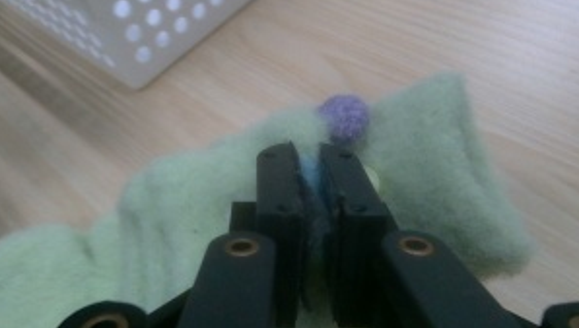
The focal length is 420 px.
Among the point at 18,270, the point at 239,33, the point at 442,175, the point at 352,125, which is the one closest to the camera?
the point at 442,175

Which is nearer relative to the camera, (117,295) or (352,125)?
(352,125)

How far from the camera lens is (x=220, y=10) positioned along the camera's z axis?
0.258 metres

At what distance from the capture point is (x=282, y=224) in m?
0.073

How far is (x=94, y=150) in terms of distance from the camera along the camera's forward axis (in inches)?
8.91

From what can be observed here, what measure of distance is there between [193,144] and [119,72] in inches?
2.65

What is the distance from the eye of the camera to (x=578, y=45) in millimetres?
239

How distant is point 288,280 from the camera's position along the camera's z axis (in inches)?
2.94

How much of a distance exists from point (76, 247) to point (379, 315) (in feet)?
0.457

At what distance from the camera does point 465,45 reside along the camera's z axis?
24.7cm

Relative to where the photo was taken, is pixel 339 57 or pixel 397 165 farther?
pixel 339 57

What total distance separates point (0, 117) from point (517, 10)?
32.2cm

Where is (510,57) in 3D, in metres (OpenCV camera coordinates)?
(0.122, -0.059, 0.239)

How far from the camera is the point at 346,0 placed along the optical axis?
28.1 cm

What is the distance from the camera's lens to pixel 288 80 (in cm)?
24.4

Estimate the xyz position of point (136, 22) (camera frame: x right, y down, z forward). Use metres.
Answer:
(-0.080, -0.074, 0.214)

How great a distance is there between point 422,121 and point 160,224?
91 mm

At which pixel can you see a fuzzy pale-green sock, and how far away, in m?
(426,158), 0.120 m
